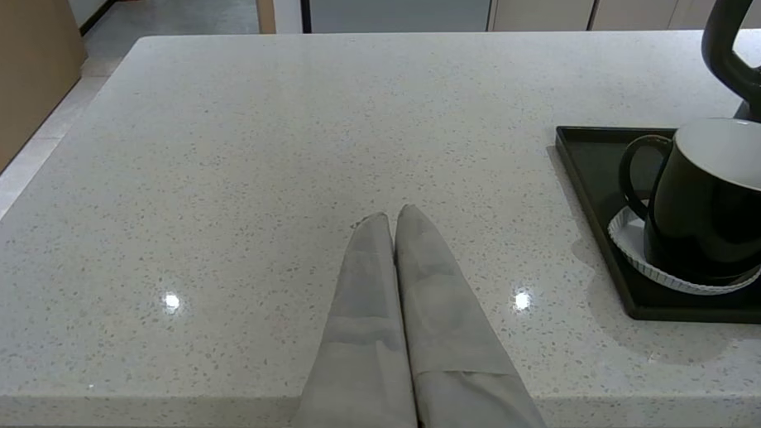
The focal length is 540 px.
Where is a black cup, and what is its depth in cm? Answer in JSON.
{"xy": [744, 173], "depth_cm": 33.4}
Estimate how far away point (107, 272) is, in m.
0.403
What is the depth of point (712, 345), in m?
0.352
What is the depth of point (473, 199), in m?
0.470
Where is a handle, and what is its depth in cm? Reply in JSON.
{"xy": [634, 204], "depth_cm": 39.1}
